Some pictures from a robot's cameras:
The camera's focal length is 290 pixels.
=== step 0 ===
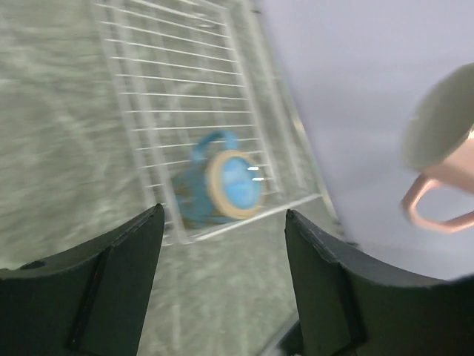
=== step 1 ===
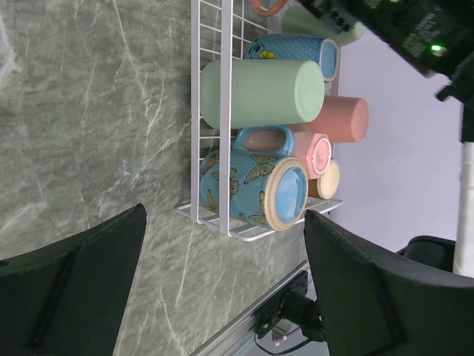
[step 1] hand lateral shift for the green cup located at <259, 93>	1 inch right
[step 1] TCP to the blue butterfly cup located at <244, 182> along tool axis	5 inches
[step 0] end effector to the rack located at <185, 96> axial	14 inches
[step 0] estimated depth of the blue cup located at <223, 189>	13 inches
